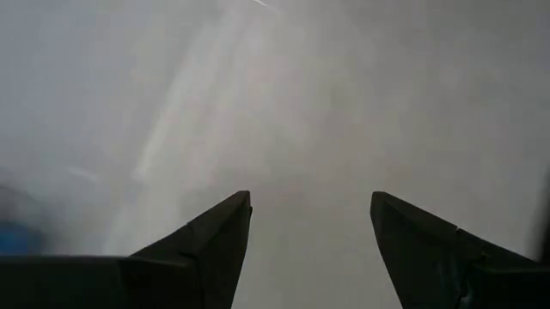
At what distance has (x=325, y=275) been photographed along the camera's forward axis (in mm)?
246

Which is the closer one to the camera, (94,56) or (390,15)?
(94,56)

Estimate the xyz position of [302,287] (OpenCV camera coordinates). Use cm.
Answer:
(2.1, 11.4, 24.2)

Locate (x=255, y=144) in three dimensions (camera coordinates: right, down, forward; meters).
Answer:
(-0.019, -0.011, 0.245)

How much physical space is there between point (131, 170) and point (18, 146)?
0.279 ft

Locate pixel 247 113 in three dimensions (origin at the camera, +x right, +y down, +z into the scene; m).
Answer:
(-0.026, -0.039, 0.246)

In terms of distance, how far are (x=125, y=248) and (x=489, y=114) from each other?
367mm

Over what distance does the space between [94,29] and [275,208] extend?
0.705 feet

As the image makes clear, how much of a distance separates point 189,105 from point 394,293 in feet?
0.822

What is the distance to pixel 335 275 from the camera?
24.7cm

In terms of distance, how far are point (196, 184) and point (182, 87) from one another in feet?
0.276

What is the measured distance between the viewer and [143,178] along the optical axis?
0.228 metres

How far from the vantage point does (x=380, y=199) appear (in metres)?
0.096

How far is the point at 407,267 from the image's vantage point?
78 millimetres

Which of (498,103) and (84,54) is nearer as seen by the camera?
(84,54)

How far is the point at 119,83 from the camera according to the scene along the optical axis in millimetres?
231

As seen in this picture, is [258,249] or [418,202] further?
[418,202]

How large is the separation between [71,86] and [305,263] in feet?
0.805

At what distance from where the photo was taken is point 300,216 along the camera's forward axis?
9.70 inches

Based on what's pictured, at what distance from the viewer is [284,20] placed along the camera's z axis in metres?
0.259

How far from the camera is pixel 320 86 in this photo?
25.9cm
